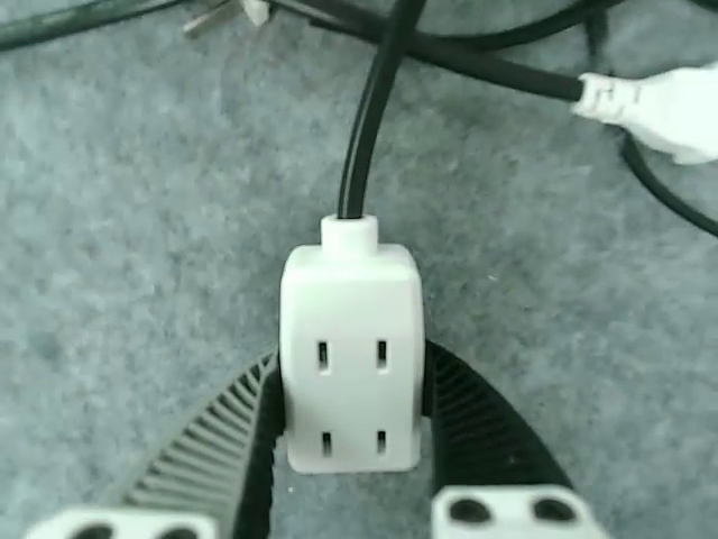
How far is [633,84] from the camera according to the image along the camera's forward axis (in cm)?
12.4

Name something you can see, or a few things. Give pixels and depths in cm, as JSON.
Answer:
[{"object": "white outlet socket", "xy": [353, 359], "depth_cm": 10.6}]

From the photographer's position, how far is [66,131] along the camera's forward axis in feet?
0.400

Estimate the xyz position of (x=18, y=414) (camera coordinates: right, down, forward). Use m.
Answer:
(-0.085, 0.036, 0.127)

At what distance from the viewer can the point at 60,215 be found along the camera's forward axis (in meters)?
0.124

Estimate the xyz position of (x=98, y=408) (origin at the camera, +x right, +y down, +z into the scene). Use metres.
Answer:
(-0.066, 0.035, 0.129)

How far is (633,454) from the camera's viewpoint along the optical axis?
0.146 meters

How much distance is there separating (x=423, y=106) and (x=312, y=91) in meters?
0.029

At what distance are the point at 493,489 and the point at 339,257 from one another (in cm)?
5.3

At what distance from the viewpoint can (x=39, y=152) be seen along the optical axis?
12.2 cm

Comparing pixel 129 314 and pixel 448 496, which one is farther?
pixel 129 314

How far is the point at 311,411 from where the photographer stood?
11.0cm

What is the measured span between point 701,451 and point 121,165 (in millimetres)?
179

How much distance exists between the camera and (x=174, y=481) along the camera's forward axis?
0.263 feet

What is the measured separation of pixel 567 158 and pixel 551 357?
54mm

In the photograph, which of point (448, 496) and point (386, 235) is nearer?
point (448, 496)

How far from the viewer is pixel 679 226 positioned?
141mm
